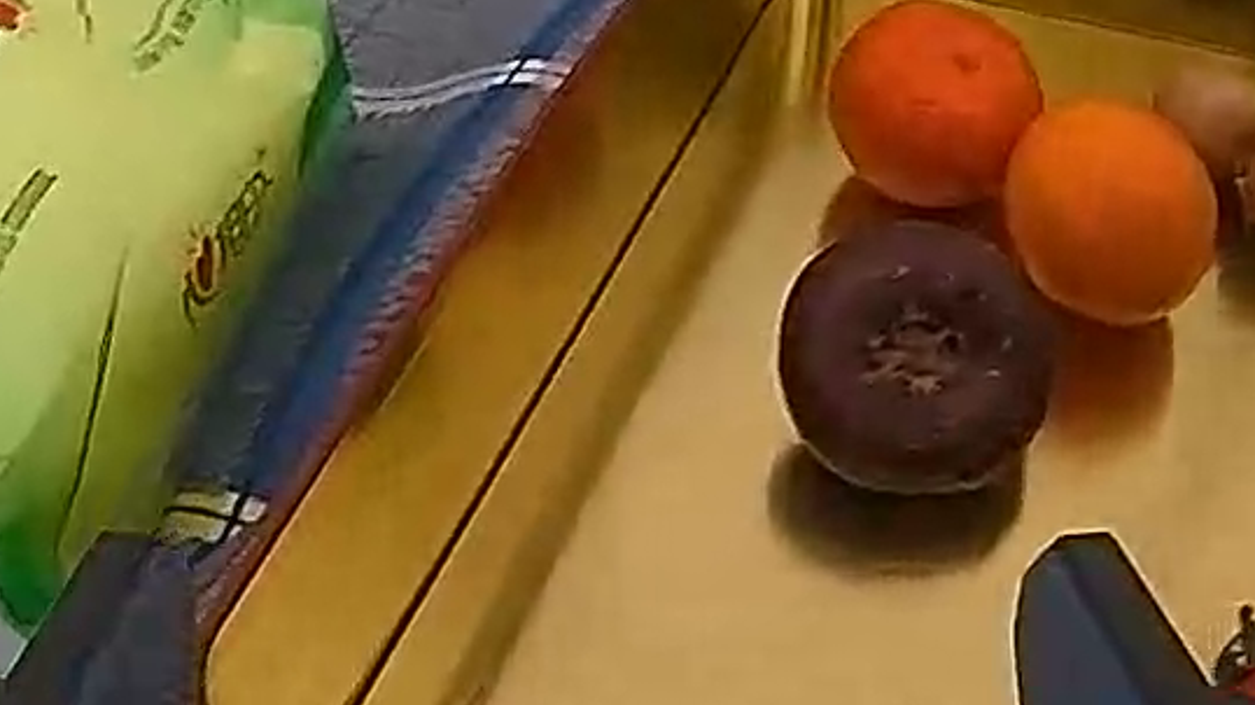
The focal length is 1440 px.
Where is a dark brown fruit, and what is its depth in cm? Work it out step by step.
Position in the image: (917, 339)
Edge pixels: (777, 357), (1055, 357)
Size in pixels = 1055 - 777 = 278 px
True size ≈ 4.2 cm
Depth = focal length * true size / size in pixels = 1440 * 4.2 / 278 = 21.8 cm
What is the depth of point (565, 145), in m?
0.215
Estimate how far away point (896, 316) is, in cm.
20.4
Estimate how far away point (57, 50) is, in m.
0.211
